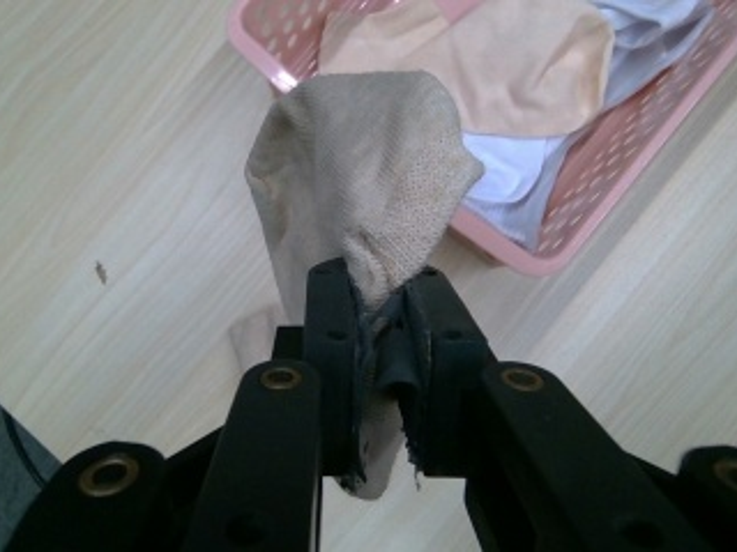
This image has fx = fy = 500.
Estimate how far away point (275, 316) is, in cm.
32.6
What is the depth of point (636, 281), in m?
0.315
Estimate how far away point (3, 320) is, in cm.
33.6
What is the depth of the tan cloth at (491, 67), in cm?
30.4
